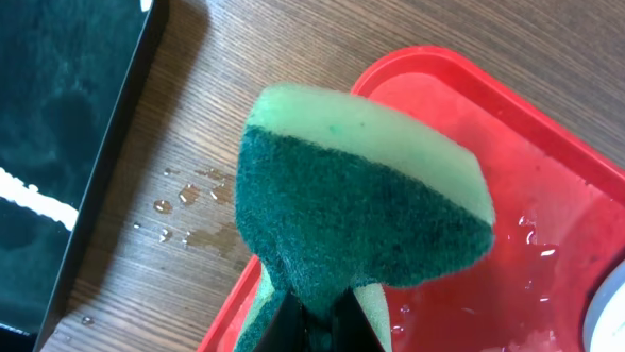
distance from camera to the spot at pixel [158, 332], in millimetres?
256 millimetres

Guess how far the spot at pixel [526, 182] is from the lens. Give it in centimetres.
23.4 centimetres

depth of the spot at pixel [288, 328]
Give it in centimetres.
6.9 centimetres

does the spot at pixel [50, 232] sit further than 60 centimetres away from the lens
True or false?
false

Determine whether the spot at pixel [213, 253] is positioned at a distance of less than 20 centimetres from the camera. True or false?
false

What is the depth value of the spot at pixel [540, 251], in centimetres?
24.9 centimetres

